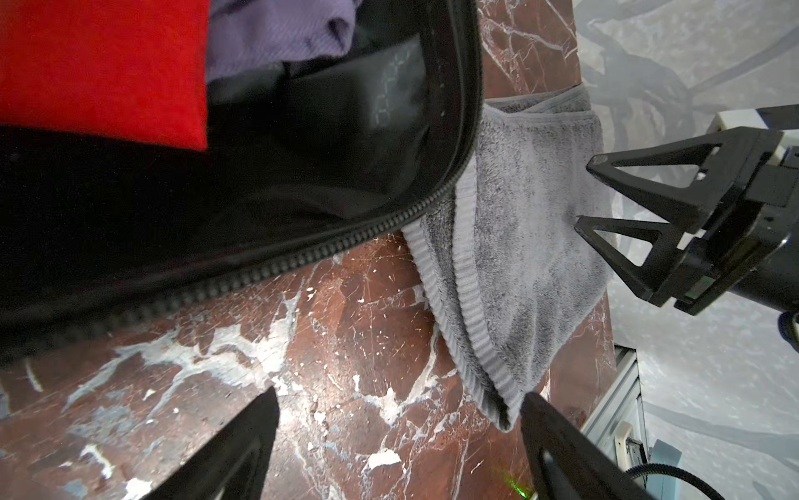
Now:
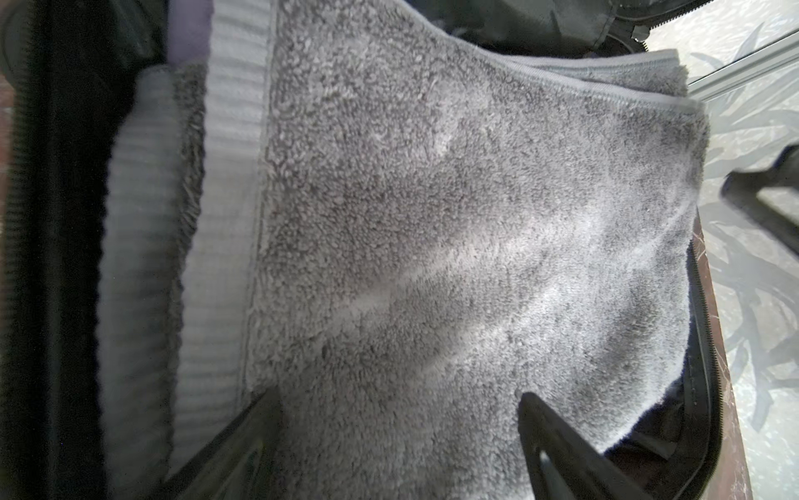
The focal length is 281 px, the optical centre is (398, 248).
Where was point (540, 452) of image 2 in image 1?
on the gripper
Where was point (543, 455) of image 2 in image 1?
on the gripper
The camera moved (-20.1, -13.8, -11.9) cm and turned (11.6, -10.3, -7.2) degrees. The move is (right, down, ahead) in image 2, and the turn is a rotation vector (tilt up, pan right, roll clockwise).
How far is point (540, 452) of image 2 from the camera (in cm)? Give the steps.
Match in image 1: it moves with the camera, so can't triangulate
Depth ≈ 8.0 cm
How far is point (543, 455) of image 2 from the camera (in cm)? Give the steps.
Match in image 1: it moves with the camera, so can't triangulate
Depth ≈ 7.8 cm
